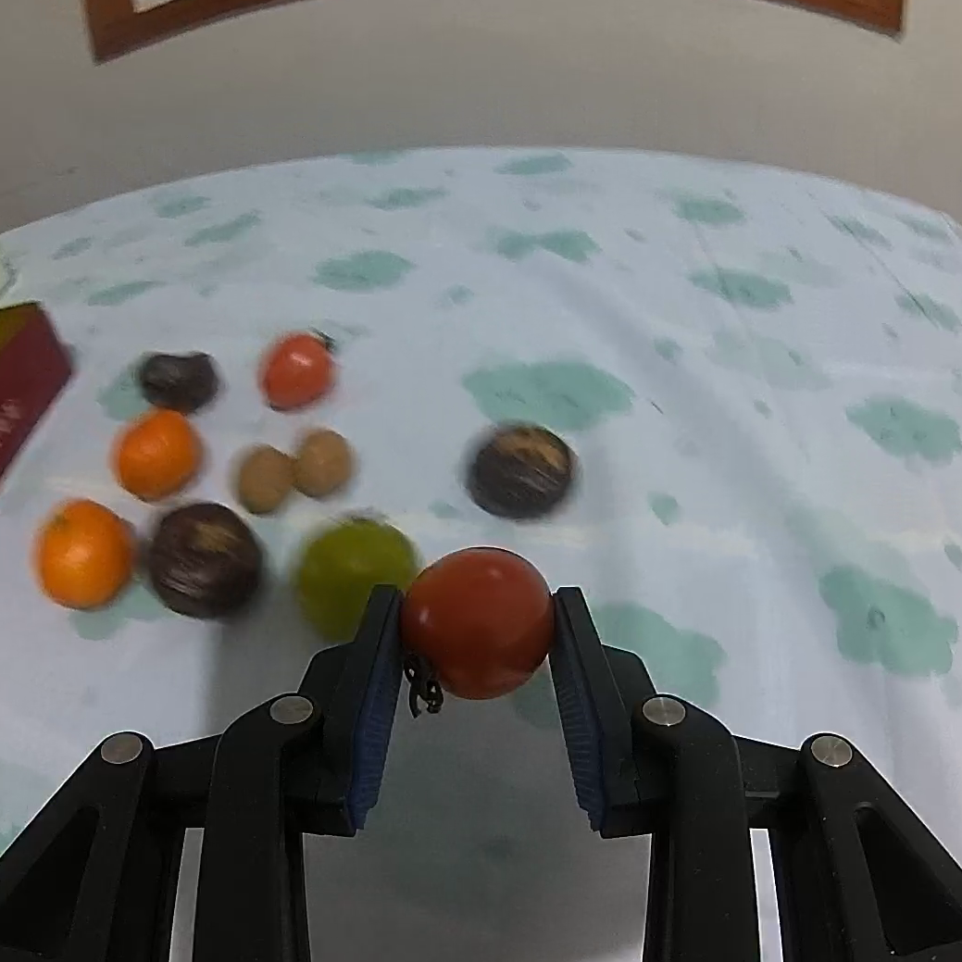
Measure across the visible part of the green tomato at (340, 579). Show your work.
Physical size: about 3.6 cm
Edge pixels: (303, 613), (396, 528)
Size in the image = sqrt((396 - 303)^2 + (613 - 528)^2) = 126 px
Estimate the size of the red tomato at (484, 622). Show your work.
Physical size: about 2.9 cm
Edge pixels: (430, 567), (532, 671)
Size in the image = sqrt((532 - 430)^2 + (671 - 567)^2) = 146 px
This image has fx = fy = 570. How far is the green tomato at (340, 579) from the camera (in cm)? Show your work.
Distance = focal length * physical size / size in the image = 570 * 3.6 / 126 = 16.3 cm
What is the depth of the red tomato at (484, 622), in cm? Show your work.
Distance = focal length * physical size / size in the image = 570 * 2.9 / 146 = 11.3 cm
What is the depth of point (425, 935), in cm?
10.3
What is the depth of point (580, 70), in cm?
75.9
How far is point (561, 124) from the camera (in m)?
0.832
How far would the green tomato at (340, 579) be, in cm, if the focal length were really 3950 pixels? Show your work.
Distance = focal length * physical size / size in the image = 3950 * 3.6 / 126 = 112.9 cm
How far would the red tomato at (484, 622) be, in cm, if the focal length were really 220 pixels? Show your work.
Distance = focal length * physical size / size in the image = 220 * 2.9 / 146 = 4.4 cm
